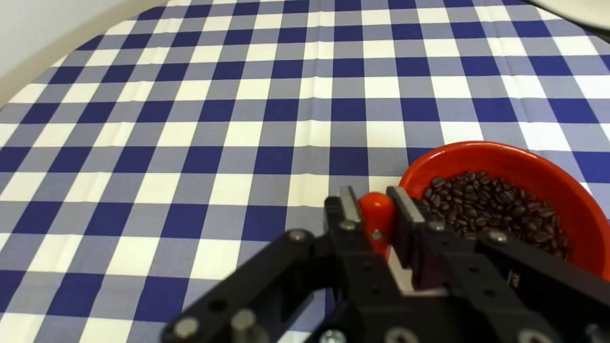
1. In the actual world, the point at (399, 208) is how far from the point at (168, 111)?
roughly 16.7 in
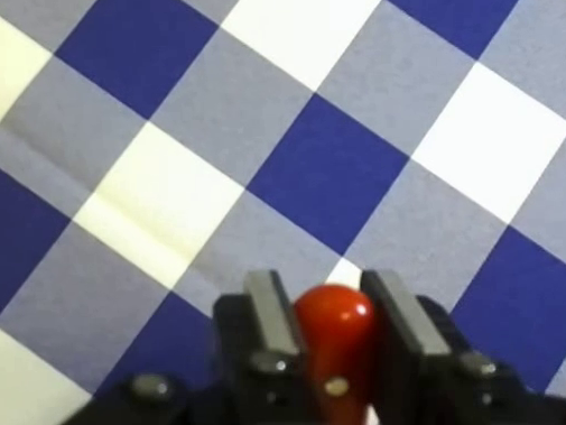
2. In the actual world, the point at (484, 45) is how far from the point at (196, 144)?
roughly 4.4 in
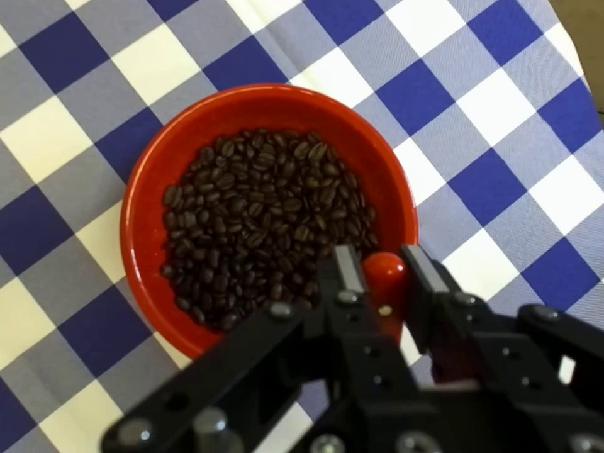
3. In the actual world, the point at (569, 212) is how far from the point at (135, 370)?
roughly 12.7 in
